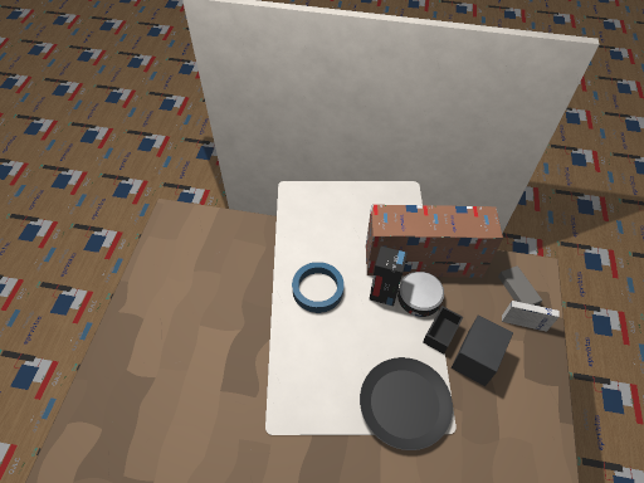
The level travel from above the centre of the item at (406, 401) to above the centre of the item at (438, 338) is 153 mm.
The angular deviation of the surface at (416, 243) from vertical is 1°.
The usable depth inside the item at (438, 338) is 32 mm.
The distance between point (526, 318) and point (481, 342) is 132 mm.
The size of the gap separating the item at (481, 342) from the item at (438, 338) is 20 mm.
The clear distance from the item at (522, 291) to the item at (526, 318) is 18 mm.
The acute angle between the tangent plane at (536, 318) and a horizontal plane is 89°.
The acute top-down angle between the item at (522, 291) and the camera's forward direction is 23°.
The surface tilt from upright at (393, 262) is 89°.
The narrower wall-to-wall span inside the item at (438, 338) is 37 mm.
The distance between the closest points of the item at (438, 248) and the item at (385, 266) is 13 mm.
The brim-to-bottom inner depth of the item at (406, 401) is 10 mm.
